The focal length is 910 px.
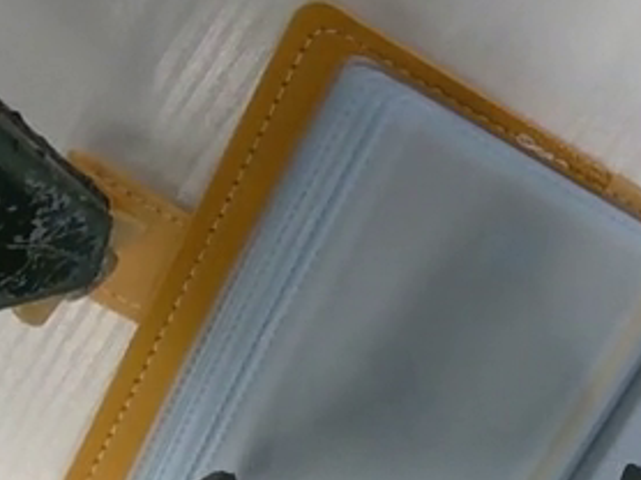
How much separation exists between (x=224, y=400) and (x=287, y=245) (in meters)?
0.029

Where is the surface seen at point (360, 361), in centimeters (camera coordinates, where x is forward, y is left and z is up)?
(15.2, -0.7, -2.0)

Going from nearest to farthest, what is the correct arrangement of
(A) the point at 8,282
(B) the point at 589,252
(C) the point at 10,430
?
(A) the point at 8,282 → (B) the point at 589,252 → (C) the point at 10,430

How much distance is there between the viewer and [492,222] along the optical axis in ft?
0.479

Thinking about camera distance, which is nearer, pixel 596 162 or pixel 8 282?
pixel 8 282

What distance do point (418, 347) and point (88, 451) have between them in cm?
6.2

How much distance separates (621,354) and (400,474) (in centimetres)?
4.4

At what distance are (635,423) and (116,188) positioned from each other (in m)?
0.097

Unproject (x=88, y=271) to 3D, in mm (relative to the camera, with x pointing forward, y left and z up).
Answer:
(130, 31, -5)

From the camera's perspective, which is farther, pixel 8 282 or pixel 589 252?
pixel 589 252

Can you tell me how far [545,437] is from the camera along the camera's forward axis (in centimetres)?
15.3

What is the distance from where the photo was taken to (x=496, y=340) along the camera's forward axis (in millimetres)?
150

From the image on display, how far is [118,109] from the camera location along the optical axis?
154mm

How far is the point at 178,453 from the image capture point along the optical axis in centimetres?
15.8

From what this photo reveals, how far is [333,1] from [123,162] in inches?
1.68

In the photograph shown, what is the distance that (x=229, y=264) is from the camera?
154mm

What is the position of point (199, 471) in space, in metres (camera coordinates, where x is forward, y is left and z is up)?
(0.157, 0.021, -0.040)

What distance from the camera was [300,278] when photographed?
0.150m

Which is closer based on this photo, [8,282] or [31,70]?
[8,282]

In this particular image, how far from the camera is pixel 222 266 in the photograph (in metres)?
0.155

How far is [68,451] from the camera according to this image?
167mm

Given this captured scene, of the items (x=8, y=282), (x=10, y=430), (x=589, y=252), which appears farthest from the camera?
(x=10, y=430)

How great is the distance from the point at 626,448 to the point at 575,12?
0.075m
